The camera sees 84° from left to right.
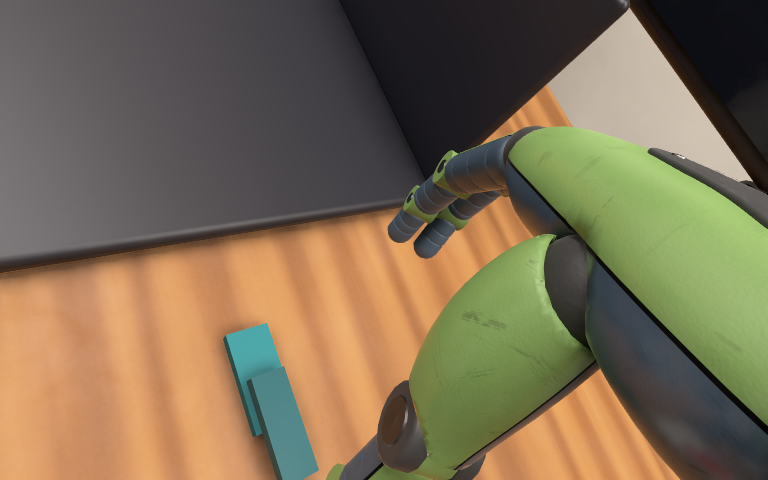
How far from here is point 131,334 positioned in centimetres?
23.8

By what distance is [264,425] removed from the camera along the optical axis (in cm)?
23.4

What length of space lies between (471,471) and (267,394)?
0.544 ft

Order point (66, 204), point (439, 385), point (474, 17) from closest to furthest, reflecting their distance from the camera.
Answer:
point (439, 385), point (66, 204), point (474, 17)

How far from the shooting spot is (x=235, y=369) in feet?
0.820

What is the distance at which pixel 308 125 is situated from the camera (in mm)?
352

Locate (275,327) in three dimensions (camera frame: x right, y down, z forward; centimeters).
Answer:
(-7.2, 5.8, 28.0)

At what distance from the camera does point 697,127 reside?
1066mm

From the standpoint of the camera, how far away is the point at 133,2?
32.0 centimetres

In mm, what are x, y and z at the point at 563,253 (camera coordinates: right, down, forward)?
(33, 2, 78)

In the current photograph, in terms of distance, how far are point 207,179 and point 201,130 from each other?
4.1cm

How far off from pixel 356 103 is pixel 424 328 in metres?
0.212

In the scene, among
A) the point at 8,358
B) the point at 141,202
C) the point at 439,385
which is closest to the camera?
the point at 439,385

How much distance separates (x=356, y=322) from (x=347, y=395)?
0.052 metres

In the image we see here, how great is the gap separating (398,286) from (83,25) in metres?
0.290

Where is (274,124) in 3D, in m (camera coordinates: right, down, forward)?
(-0.086, -0.091, 0.335)

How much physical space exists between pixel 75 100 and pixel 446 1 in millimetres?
272

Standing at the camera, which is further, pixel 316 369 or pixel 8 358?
pixel 316 369

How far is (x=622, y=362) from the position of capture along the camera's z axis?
61 millimetres

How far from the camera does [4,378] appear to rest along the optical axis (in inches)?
8.06

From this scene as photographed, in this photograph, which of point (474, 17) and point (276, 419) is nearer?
point (276, 419)

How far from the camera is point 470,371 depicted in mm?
85

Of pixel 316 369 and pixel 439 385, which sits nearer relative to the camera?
pixel 439 385
